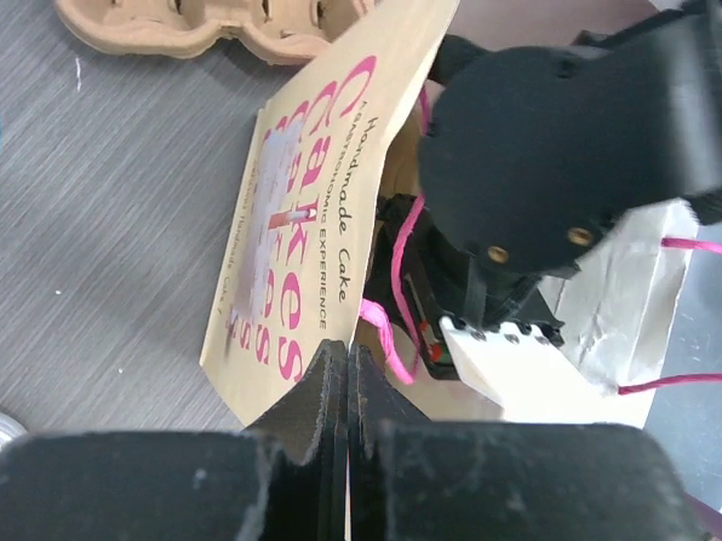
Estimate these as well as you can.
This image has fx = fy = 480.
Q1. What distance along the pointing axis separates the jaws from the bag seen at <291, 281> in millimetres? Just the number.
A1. 43

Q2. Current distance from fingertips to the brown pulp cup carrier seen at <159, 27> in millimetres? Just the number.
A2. 283

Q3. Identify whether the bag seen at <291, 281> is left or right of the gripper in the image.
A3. left

